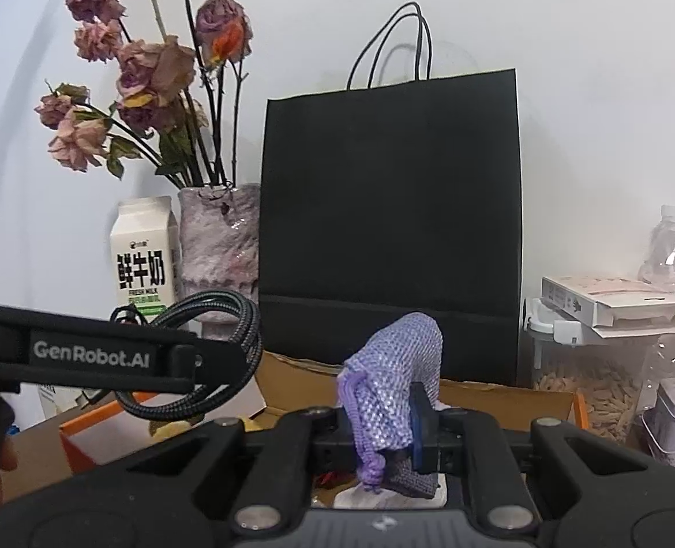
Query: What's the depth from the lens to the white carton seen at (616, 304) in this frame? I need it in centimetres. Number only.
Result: 25.0
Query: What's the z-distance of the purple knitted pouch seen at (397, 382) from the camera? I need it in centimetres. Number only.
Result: 11.3
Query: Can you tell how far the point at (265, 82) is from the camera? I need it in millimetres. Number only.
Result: 529
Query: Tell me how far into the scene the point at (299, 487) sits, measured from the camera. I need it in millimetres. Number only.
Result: 65
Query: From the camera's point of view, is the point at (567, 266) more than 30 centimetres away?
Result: yes
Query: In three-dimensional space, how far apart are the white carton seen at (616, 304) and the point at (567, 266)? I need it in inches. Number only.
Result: 6.2
